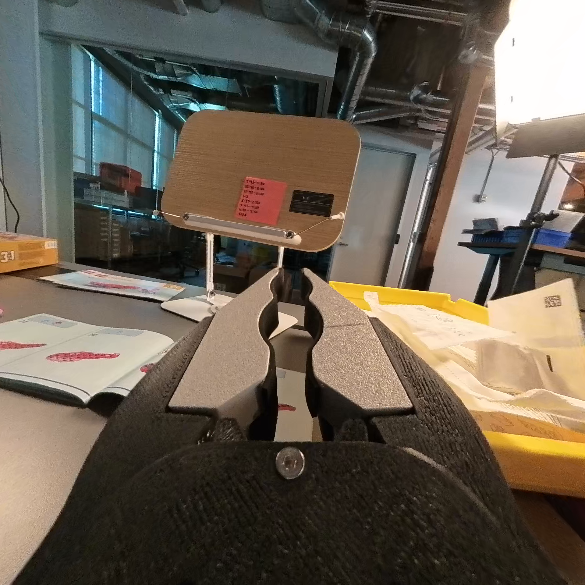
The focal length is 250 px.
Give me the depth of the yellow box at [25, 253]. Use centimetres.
The yellow box at [25, 253] sits about 51.0 centimetres away.
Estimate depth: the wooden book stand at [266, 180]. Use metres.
Around 0.432 metres.
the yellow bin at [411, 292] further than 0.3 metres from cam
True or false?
true
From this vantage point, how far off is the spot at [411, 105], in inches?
I'd estimate 115.8 inches.
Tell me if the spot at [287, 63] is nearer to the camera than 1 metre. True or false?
false
